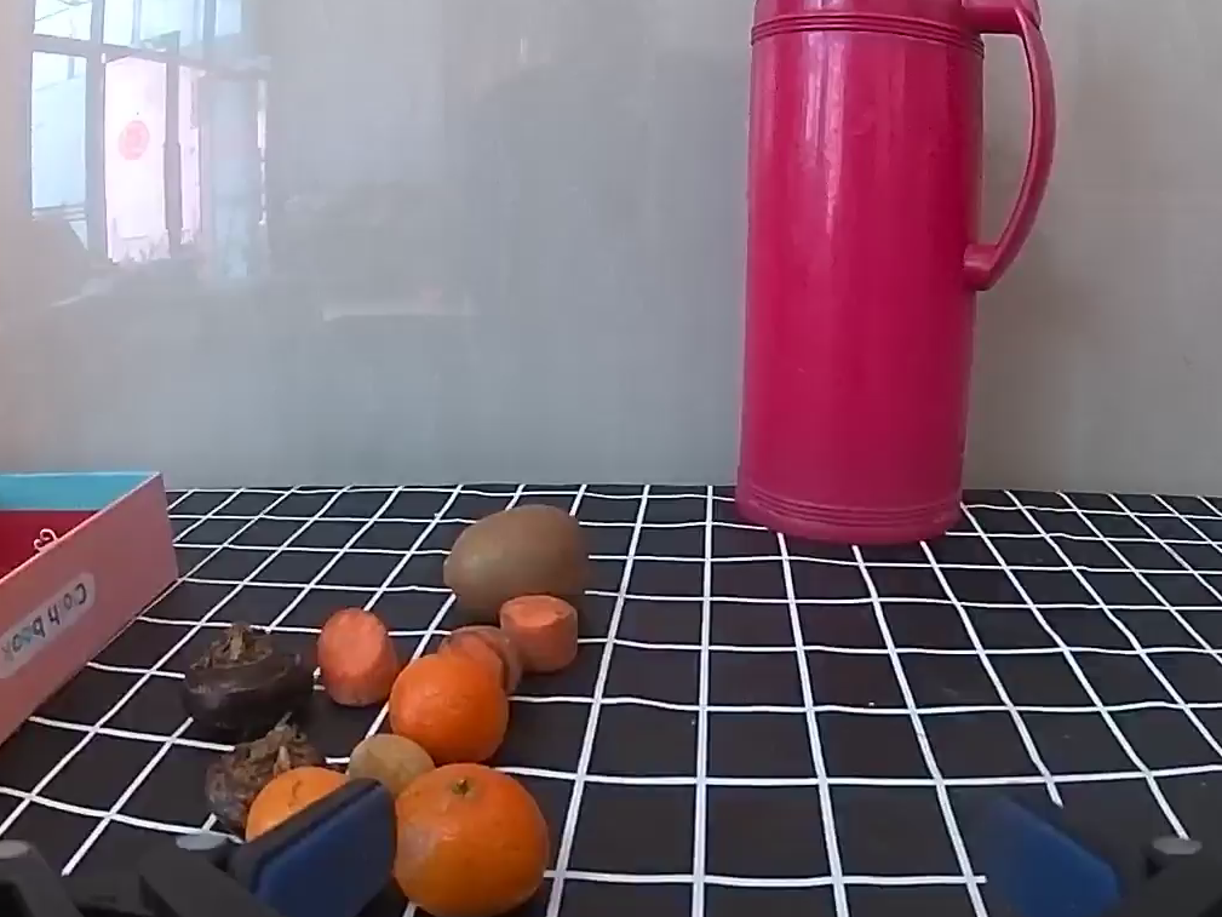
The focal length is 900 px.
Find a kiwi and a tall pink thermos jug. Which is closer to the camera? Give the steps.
Kiwi: pixel (515, 554), depth ~ 36.6 cm
Tall pink thermos jug: pixel (871, 264), depth ~ 43.5 cm
Compare the depths: 36.6 < 43.5
Closer: kiwi
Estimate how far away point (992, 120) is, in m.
0.504
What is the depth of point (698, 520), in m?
0.509
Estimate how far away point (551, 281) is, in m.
0.552
